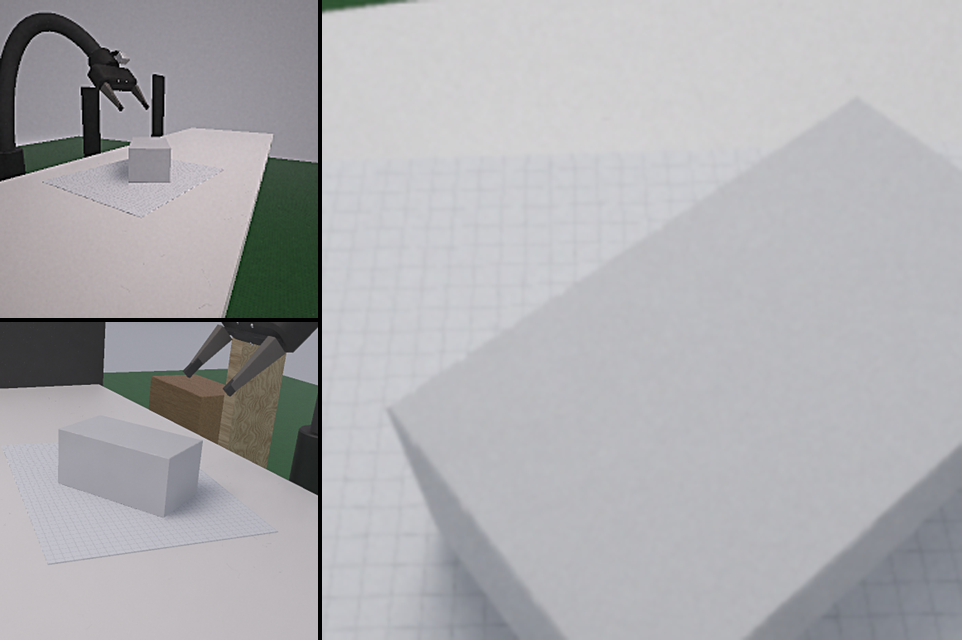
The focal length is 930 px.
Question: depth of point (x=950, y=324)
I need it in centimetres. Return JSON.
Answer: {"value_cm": 23.9}

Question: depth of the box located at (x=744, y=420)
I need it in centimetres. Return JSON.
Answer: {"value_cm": 22.3}

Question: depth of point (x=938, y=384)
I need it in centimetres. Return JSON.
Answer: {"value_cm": 23.0}

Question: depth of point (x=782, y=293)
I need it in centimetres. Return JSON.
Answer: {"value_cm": 24.3}

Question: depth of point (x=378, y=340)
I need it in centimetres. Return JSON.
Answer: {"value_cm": 32.4}

